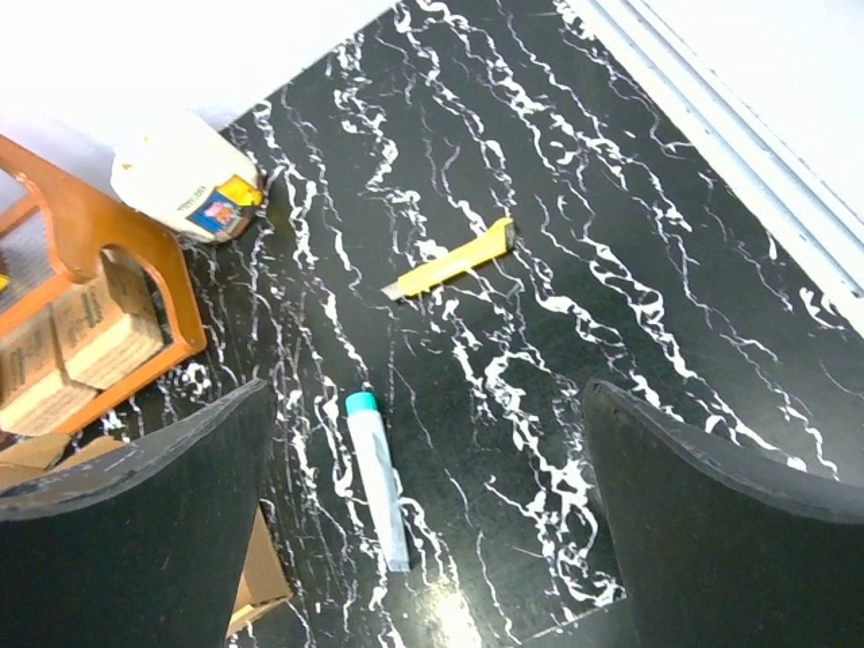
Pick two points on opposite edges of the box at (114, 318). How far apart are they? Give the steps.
True size ≈ 10.8 cm
Opposite edges: (58, 337), (151, 306)
Size in pixels = √((151 - 58)² + (337 - 306)²) = 98 px
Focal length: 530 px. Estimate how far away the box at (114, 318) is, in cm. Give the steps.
Depth = focal length × true size / size in pixels = 530 × 10.8 / 98 = 58.4 cm
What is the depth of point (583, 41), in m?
0.554
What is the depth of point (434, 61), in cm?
62.1
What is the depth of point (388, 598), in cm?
45.9
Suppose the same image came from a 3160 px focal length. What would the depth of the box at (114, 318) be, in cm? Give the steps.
Depth = focal length × true size / size in pixels = 3160 × 10.8 / 98 = 348.2 cm
